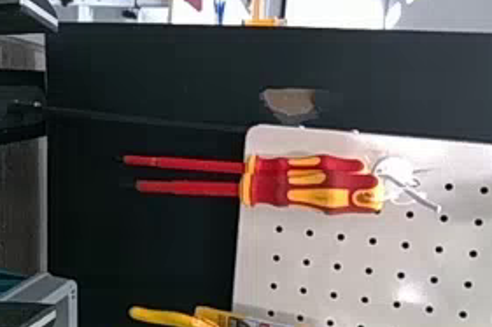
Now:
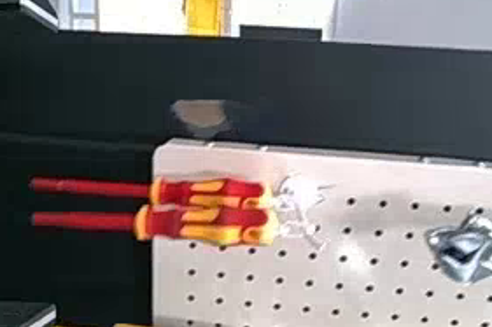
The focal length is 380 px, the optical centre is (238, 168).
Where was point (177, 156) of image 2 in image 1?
[270, 136]
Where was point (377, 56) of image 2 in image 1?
[472, 44]
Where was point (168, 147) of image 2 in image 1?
[261, 128]
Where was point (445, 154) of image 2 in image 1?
out of view
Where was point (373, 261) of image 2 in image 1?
[473, 253]
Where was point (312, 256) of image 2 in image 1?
[405, 245]
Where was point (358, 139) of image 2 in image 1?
[451, 128]
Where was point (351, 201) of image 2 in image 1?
[448, 187]
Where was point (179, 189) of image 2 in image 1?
[276, 164]
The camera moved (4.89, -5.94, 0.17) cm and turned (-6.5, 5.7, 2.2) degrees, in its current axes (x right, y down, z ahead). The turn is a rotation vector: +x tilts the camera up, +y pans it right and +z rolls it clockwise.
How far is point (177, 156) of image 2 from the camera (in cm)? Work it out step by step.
In image 1: (270, 136)
Lens distortion: small
With the camera's turn undone = (270, 136) rotated by (6.5, -5.7, -2.2) degrees = (230, 92)
Parallax in y = 92 − 156 = -64 px
Pixels from centre = 92 − 168 = -76 px
Depth = (focal length × move down − pixels from centre × move ahead) ÷ parallax = (380 × (-5.94) − (-76) × 0.17) ÷ (-64) = (-2257.2 − (-12.92)) ÷ (-64) = -2244.28 ÷ (-64) = 35.1 cm
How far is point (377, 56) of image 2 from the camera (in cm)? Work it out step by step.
In image 1: (472, 44)
Lens distortion: small
With the camera's turn undone = (472, 44) rotated by (6.5, -5.7, -2.2) degrees = (426, -6)
Parallax in y = -6 − 56 = -62 px
Pixels from centre = -6 − 168 = -174 px
Depth = (focal length × move down − pixels from centre × move ahead) ÷ parallax = (380 × (-5.94) − (-174) × 0.17) ÷ (-62) = (-2257.2 − (-29.58)) ÷ (-62) = -2227.62 ÷ (-62) = 35.9 cm
